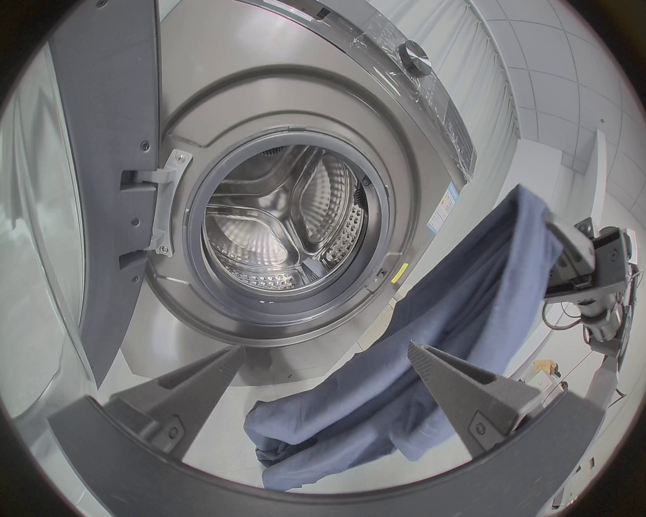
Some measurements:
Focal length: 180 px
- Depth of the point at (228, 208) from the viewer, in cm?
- That's 44.0 cm.
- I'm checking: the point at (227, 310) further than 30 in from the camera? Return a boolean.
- false
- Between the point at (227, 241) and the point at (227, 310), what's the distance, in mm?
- roughly 275 mm
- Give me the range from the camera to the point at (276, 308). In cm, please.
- Roughly 33.1 cm.
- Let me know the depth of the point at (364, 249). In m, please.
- It's roughly 0.343 m from the lens.
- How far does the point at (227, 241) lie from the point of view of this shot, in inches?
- Somewhere near 18.3 in.
